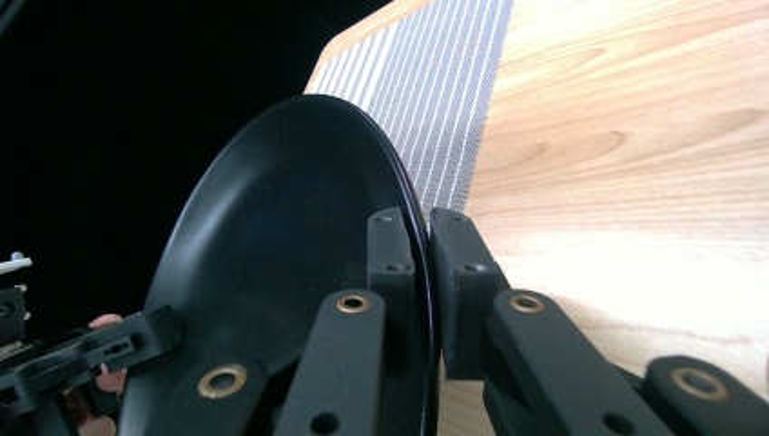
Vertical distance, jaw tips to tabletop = 0.110 m
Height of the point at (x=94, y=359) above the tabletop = 0.139 m
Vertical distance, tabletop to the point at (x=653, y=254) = 0.000 m
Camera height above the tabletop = 0.187 m
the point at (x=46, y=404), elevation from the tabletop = 0.148 m
